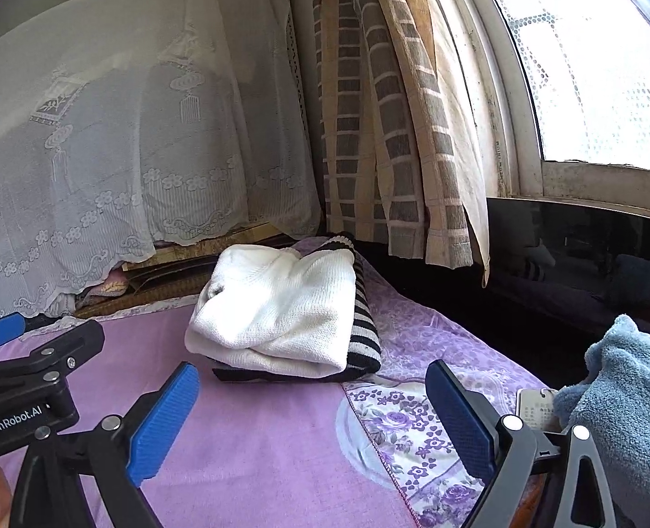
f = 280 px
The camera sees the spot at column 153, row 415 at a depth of 67mm.
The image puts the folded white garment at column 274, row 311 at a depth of 271mm.
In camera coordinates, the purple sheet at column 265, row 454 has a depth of 186mm.
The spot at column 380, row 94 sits 329mm from the camera.
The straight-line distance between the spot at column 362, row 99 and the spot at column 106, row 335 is 636mm.
